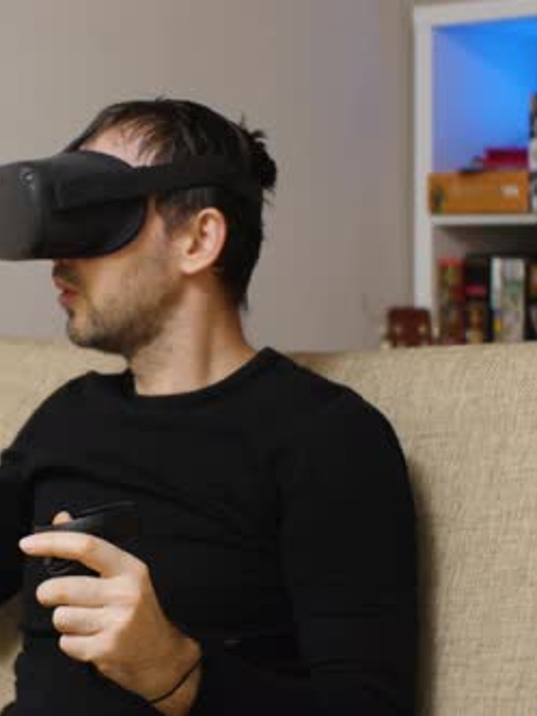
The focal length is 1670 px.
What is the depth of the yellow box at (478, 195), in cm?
301.2
